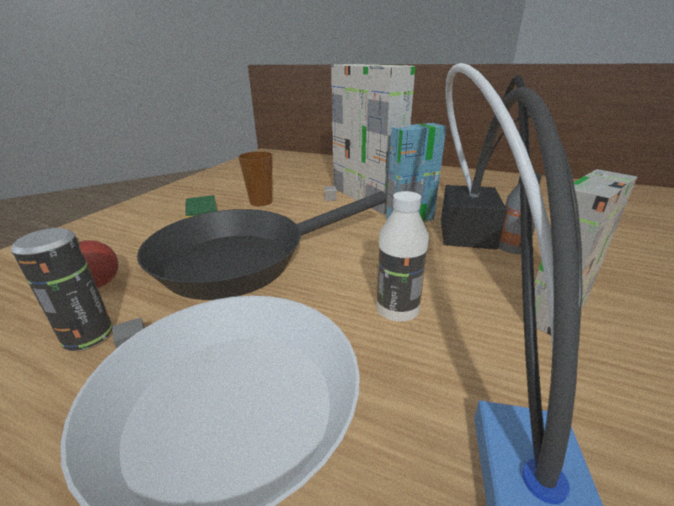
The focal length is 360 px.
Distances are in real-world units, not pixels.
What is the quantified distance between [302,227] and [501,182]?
0.58 m

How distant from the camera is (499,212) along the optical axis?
0.57m

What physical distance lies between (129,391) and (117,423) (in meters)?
0.03

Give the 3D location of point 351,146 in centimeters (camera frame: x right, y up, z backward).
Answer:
(3.2, 22.8, -76.2)

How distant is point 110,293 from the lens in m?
0.51

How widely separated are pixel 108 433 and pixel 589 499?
0.37 metres

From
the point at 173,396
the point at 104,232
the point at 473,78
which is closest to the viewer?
the point at 173,396

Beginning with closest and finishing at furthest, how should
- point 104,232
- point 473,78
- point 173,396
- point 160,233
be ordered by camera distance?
1. point 173,396
2. point 473,78
3. point 160,233
4. point 104,232

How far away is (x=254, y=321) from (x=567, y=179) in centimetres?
33.4

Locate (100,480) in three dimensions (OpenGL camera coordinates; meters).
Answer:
(-0.172, -0.165, -0.259)

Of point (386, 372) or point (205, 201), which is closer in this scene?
point (386, 372)

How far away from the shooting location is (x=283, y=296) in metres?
0.49

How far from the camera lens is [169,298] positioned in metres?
0.49

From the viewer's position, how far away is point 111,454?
29.0 cm

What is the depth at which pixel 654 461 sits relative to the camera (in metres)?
0.29

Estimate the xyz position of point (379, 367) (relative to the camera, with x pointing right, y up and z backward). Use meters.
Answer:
(0.045, -0.122, -0.380)

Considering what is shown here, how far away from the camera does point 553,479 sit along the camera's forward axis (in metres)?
0.24

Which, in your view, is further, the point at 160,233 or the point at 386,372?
the point at 160,233

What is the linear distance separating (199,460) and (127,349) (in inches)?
5.31

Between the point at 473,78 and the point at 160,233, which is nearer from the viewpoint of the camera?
the point at 473,78

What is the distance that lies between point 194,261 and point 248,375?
270 millimetres

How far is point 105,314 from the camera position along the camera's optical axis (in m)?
0.42

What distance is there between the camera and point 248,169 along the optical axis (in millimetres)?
737
